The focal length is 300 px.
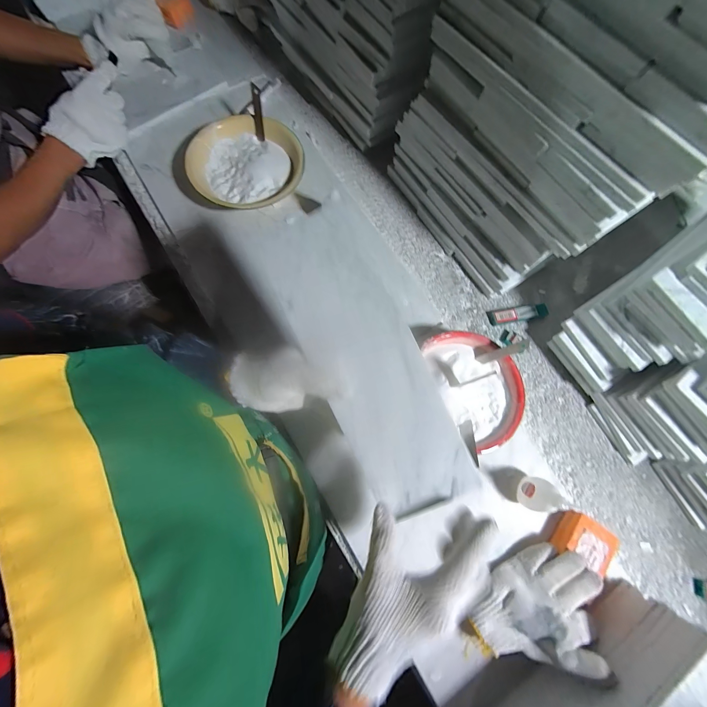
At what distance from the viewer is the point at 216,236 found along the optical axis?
49.3cm

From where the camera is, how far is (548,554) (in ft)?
1.278

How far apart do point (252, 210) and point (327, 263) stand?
0.307 m

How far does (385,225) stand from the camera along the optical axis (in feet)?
1.771

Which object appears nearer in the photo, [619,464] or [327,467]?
[327,467]

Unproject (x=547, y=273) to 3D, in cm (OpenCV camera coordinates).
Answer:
(34.9, -14.4, 53.4)

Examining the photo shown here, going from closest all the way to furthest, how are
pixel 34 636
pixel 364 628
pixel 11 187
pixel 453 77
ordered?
pixel 34 636 < pixel 364 628 < pixel 453 77 < pixel 11 187

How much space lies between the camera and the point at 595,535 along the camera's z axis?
1.299ft

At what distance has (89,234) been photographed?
1.819 ft

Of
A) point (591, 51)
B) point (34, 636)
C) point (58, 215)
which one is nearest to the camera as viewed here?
point (34, 636)

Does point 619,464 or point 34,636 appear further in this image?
point 619,464

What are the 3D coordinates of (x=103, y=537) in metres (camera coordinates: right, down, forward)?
(-0.129, 0.095, 0.153)

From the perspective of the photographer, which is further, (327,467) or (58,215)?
(58,215)

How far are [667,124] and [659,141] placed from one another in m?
0.012

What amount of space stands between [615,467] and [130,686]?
59.9cm

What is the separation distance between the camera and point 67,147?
47.5cm

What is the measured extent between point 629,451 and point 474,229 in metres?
0.418

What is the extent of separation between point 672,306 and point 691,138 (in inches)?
7.14

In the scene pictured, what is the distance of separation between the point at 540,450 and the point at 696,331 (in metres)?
0.234

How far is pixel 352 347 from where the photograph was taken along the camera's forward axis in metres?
0.280

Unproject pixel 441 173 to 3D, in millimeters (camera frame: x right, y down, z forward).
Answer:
(140, -287, 474)

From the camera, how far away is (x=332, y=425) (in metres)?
0.417

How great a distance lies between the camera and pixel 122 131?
52.3cm
